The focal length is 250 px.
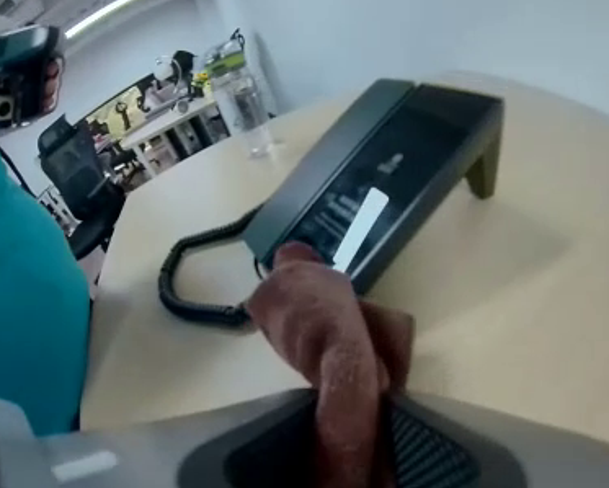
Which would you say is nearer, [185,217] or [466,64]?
[185,217]

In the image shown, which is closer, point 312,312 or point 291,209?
point 312,312

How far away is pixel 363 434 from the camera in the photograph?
0.232ft

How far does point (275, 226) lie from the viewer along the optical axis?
0.194m

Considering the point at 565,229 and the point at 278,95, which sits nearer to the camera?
the point at 565,229

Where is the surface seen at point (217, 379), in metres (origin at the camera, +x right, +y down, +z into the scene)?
(-0.063, 0.092, 0.156)

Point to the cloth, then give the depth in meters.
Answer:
(337,389), 0.080 meters

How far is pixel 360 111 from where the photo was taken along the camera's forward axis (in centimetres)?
19.5

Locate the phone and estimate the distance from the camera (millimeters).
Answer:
(376, 183), 155 millimeters

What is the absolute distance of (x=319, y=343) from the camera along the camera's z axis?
96 millimetres

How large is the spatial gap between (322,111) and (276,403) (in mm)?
548

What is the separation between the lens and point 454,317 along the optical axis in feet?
0.434

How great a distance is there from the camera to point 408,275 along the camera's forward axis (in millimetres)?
166

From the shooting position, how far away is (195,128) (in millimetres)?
1506

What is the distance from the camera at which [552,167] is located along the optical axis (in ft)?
0.656

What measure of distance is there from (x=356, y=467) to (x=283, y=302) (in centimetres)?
7.4

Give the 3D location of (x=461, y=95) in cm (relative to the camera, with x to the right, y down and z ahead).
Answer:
(10.6, -11.0, 14.2)

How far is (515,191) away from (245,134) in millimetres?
380

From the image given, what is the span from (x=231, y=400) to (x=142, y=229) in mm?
336
